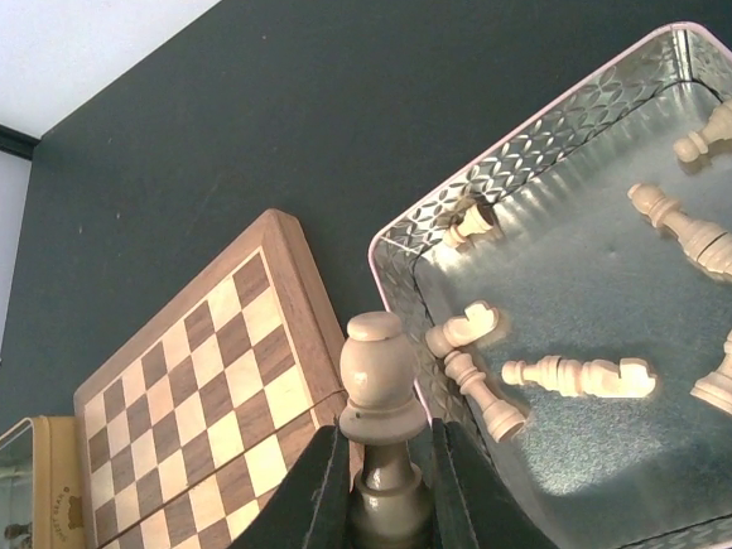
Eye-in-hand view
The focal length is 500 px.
Input: Quick one: depth of the spot at (723,201)? A rough figure will do.
Output: 21 centimeters from the camera.
Input: Please compare the spot at (255,92) and the spot at (573,157) and say which is nearer to the camera.
Output: The spot at (573,157), by the look of it.
Input: I need to know which of the spot at (134,123) and the spot at (4,438) is farther from the camera.
Output: The spot at (134,123), by depth.
Input: Find out if the spot at (0,101) is farther than 200 centimeters from the camera
Write 1 for yes and 0 for no.
Output: 0
Input: From the camera, how far is the spot at (160,73)? A rough figure will do.
Output: 55 centimeters.
